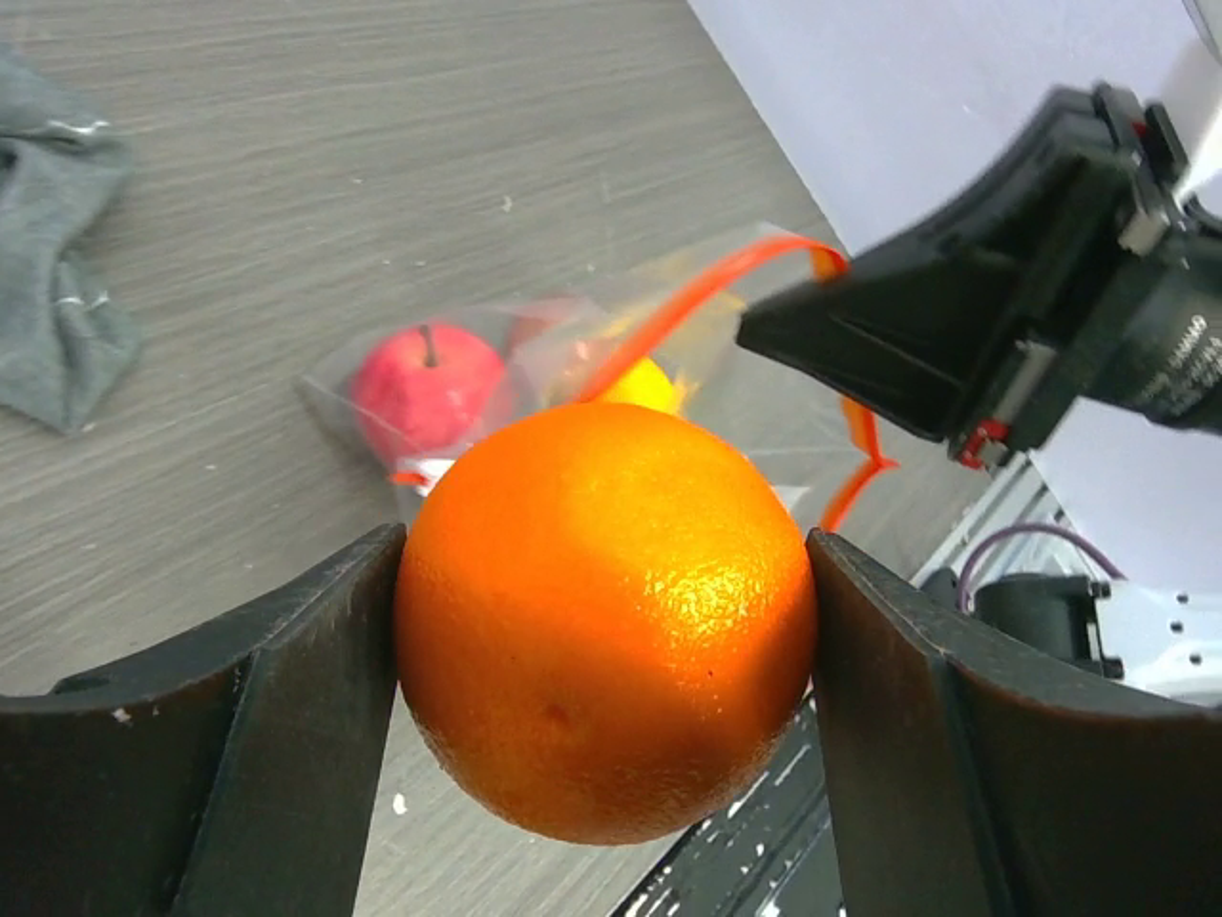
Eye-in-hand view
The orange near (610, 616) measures 6.7 cm across.
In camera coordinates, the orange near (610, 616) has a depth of 10.3 cm.
